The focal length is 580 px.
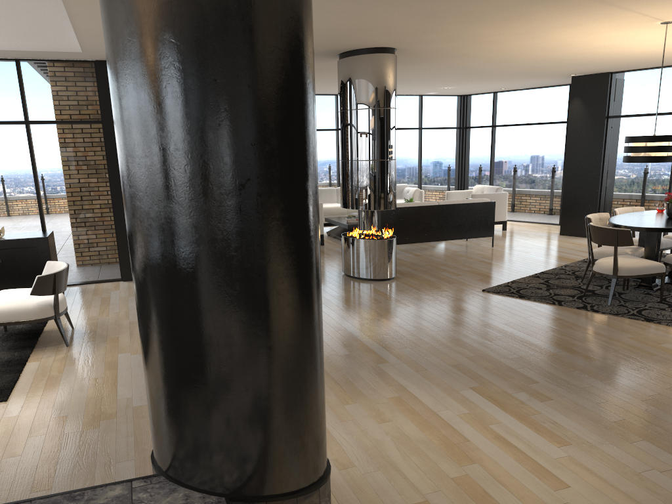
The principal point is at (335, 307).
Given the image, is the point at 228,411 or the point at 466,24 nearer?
the point at 228,411

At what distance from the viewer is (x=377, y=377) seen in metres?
4.26

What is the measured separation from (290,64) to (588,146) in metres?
9.29

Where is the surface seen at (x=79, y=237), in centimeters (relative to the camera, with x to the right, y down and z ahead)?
(-331, -90, 748)

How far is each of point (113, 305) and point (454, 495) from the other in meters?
4.89

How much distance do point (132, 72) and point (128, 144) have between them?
0.26 m

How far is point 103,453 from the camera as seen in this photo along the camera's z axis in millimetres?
3274

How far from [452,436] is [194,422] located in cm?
161

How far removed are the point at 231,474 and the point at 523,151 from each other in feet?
37.8

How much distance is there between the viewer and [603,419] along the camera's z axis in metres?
3.52

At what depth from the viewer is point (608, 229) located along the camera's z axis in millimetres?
5775

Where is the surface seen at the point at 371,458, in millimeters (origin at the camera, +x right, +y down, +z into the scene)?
(194, 819, 3143)

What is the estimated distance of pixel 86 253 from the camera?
24.8ft

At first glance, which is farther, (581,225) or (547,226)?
(547,226)

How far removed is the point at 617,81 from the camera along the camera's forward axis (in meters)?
9.51

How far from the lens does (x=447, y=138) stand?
43.4ft

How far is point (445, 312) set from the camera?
5895 mm

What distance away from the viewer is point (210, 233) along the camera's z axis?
7.05ft

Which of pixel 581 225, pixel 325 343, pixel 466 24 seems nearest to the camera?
pixel 325 343

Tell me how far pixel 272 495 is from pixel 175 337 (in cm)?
77

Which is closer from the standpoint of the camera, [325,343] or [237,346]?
[237,346]

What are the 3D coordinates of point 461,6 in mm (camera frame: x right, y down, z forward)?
(1035, -2490, 4798)

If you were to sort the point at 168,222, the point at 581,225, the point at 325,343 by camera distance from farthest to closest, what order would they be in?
the point at 581,225 → the point at 325,343 → the point at 168,222
